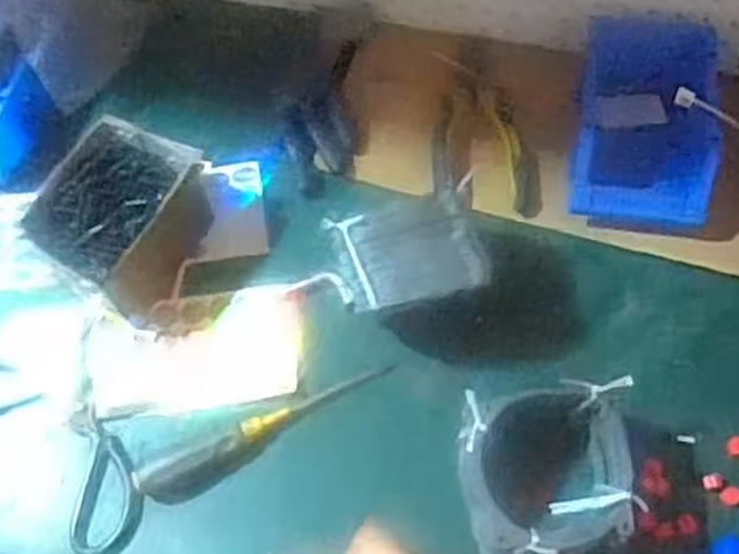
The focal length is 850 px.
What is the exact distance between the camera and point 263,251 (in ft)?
2.571

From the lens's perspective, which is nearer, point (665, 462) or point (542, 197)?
point (665, 462)

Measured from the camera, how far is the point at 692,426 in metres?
0.703

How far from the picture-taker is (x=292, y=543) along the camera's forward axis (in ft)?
2.300

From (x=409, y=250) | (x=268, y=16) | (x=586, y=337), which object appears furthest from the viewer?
(x=268, y=16)

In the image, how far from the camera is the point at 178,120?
32.44 inches

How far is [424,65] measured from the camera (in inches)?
32.26

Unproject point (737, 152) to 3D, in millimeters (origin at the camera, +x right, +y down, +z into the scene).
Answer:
(322, -109, 755)

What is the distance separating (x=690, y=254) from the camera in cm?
75.6

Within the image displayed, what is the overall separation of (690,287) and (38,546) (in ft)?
1.926

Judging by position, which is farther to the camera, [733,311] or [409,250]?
[733,311]

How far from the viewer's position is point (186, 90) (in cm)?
82.7

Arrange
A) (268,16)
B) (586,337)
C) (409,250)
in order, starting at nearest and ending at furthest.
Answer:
(409,250)
(586,337)
(268,16)

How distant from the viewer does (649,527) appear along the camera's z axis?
26.26 inches

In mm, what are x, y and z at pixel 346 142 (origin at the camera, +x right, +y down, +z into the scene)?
(-22, -127, 800)

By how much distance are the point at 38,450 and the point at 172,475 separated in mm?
125

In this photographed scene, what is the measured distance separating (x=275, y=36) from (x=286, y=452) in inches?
15.25

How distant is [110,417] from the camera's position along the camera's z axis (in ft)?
2.335

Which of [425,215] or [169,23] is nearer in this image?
[425,215]

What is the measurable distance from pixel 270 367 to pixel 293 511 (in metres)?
0.121

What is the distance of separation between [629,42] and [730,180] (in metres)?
0.150

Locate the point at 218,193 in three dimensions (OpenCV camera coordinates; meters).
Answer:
(-0.142, -0.079, 0.799)

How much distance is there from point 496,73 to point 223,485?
17.79 inches
